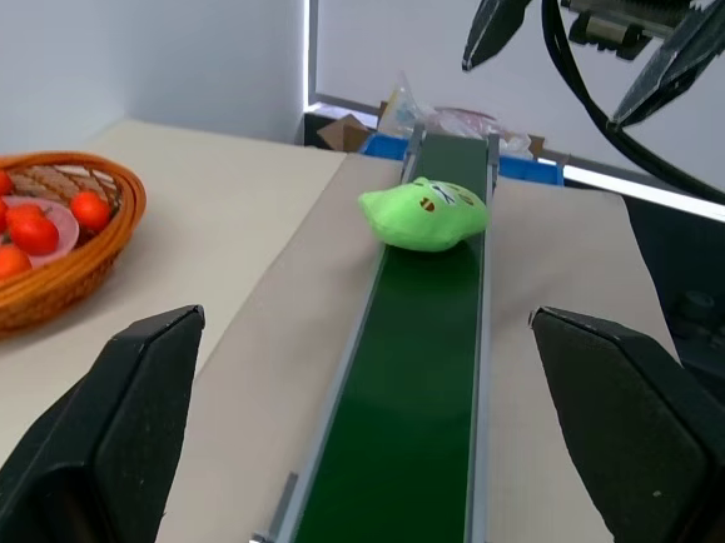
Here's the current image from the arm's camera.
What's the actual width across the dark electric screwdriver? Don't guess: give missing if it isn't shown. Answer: missing
Locate a lime-green toy and estimate the distance from the camera (millimeters). Don't guess: give missing if it isn't shown. Answer: (425,215), 374 millimeters
